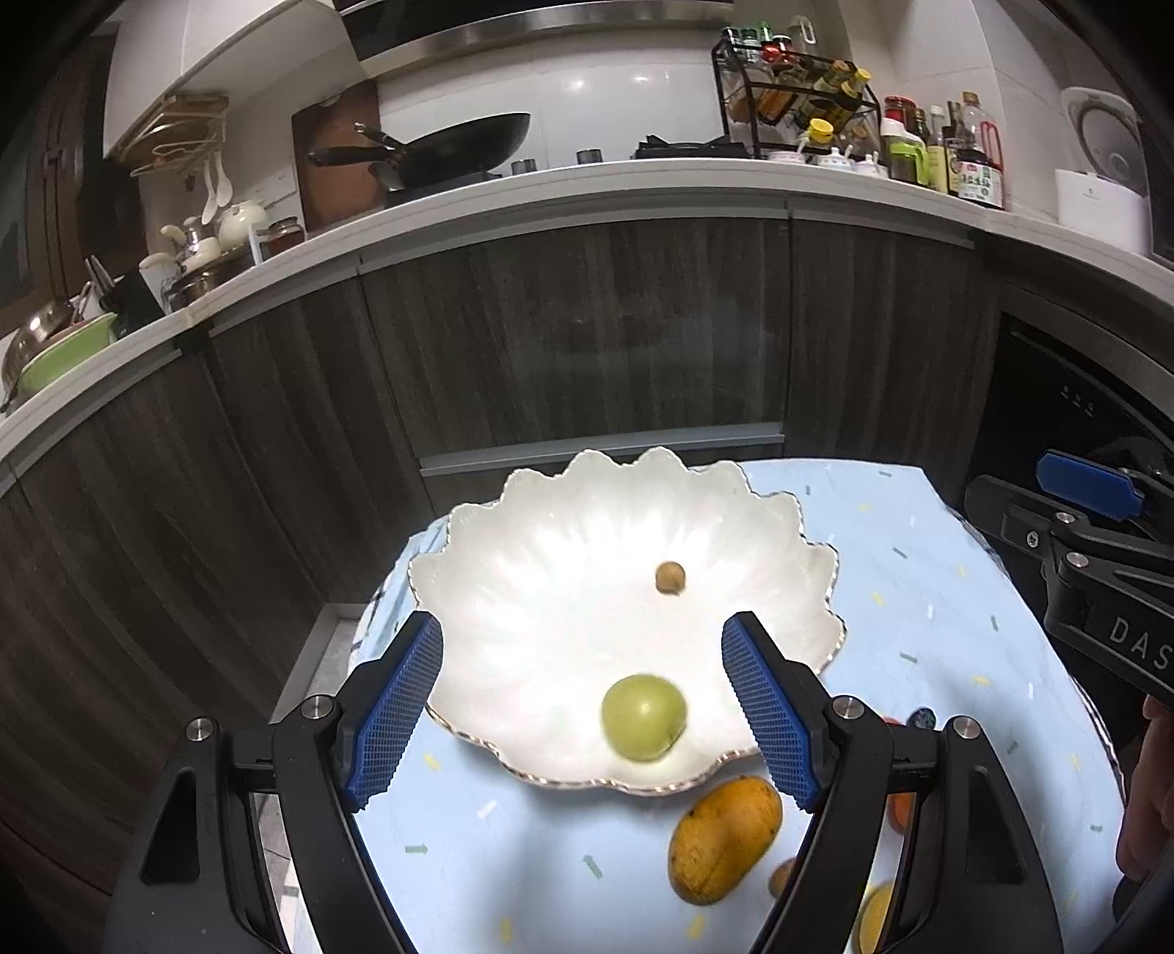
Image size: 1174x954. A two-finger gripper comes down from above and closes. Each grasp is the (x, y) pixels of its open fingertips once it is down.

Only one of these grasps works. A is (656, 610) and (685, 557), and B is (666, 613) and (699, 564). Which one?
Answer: A

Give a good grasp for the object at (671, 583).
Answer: [[645, 569], [698, 593]]

